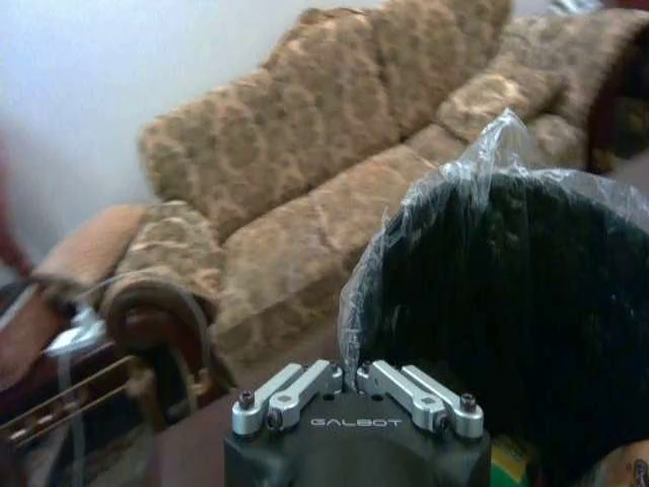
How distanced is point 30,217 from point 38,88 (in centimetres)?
55.1

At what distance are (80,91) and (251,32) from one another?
3.062ft

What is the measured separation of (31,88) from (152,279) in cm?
119.4

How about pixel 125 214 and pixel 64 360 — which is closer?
pixel 64 360

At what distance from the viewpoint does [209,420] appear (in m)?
0.859

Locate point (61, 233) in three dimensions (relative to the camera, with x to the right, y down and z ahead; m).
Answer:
(-1.563, -0.054, 1.911)

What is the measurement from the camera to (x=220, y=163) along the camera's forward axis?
5.525 feet

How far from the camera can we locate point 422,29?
1.714 metres

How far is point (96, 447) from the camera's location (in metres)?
1.499

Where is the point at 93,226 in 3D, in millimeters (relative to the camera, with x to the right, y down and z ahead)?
(-1188, -74, 1655)

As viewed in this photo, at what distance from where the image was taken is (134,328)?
1.267 meters

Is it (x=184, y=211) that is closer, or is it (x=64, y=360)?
(x=64, y=360)

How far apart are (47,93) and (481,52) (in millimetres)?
2297

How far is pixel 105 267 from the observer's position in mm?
1488

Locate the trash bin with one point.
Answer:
(527,304)

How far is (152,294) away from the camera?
124.2cm

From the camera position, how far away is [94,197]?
190.1 cm
